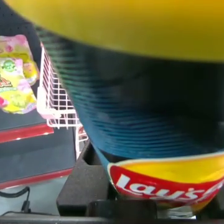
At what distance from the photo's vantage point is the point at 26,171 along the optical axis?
3.435ft

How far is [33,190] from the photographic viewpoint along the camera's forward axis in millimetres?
1101

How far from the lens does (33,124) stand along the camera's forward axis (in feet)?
2.38

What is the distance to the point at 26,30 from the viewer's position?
650 mm

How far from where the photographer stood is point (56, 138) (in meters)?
1.10

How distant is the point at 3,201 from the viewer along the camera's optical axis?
1085 mm

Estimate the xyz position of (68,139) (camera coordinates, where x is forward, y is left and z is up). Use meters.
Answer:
(1.100, 0.228, -0.146)

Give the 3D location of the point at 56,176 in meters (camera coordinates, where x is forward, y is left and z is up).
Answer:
(1.055, 0.276, -0.324)

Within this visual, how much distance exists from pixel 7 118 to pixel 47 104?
281mm

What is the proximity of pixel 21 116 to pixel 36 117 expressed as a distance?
0.05 m

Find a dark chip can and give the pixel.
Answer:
(139, 112)

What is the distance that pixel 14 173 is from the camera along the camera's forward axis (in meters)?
1.05

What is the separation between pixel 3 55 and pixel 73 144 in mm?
560

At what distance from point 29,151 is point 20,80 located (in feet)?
1.84

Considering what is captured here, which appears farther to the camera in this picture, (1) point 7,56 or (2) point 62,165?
(2) point 62,165

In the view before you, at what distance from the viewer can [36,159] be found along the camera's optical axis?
42.00 inches

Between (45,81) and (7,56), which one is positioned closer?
(45,81)

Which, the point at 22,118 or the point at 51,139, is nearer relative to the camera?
the point at 22,118
